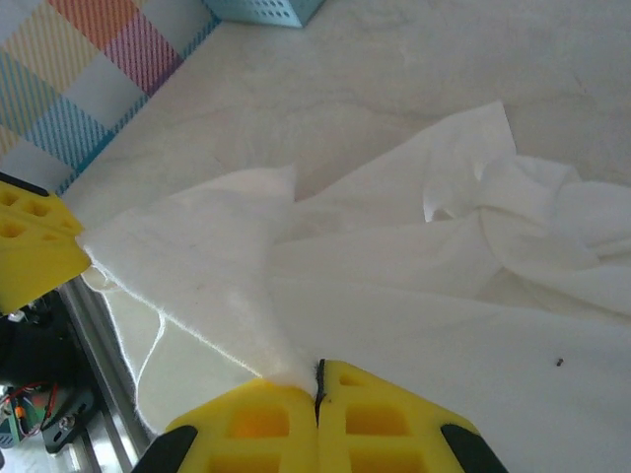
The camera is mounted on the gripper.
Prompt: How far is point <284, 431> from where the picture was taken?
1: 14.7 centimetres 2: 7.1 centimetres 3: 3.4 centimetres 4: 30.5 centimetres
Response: 2

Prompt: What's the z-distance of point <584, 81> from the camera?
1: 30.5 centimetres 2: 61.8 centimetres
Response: 1

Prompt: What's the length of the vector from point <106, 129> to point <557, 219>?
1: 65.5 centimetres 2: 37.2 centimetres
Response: 1

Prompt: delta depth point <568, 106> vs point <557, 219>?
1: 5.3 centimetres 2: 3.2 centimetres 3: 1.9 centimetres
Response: 1

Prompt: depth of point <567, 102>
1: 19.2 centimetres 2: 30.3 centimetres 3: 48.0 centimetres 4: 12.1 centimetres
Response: 2

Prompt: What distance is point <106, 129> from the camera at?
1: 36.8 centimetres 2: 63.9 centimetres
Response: 2

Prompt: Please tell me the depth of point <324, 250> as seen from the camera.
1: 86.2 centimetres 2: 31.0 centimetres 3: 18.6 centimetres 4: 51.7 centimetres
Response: 2

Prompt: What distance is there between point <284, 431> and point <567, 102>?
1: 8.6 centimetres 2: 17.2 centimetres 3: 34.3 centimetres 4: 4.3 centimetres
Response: 3

